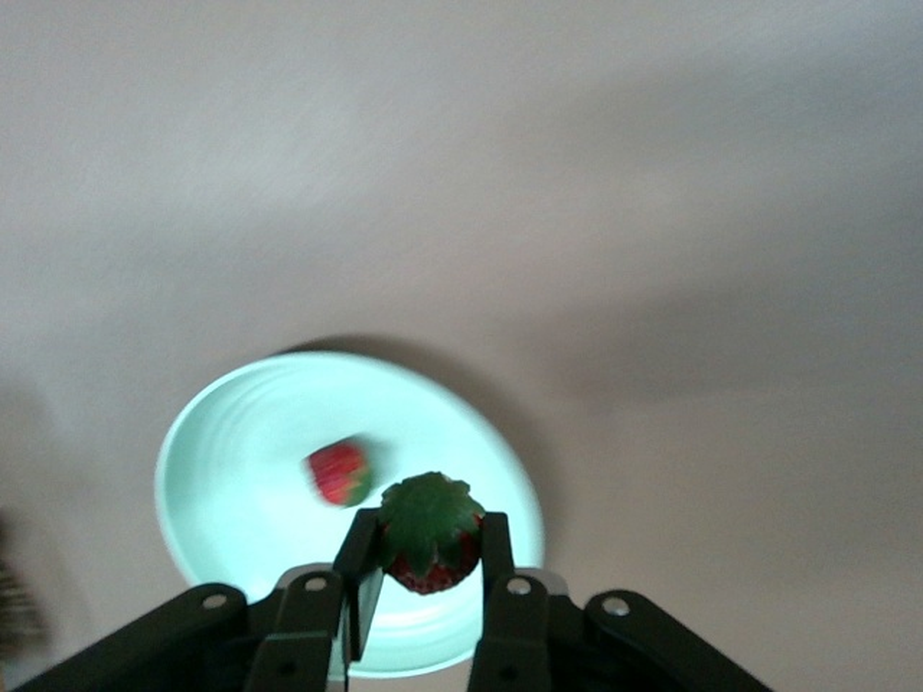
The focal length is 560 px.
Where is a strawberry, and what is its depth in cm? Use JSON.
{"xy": [429, 513], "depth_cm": 14.5}
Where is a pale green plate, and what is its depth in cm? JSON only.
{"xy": [238, 482], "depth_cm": 31.0}
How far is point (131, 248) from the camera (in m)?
0.273
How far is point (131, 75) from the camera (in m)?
0.243
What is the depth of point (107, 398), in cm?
30.7
